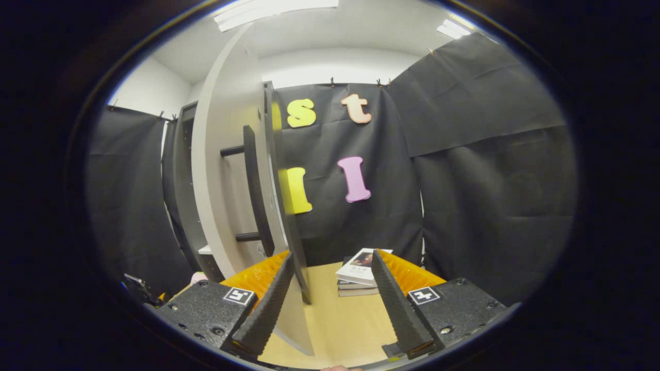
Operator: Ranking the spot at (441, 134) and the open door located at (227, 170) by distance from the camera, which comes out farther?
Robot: Looks like the spot at (441, 134).
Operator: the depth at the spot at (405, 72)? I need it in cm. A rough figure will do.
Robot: Around 72 centimetres.
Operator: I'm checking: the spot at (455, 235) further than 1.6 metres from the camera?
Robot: no
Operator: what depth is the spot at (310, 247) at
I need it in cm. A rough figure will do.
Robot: It's roughly 93 centimetres from the lens.
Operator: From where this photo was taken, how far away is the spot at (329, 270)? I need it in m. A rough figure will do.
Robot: It's roughly 0.80 metres from the lens.
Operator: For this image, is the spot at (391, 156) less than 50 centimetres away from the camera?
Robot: no
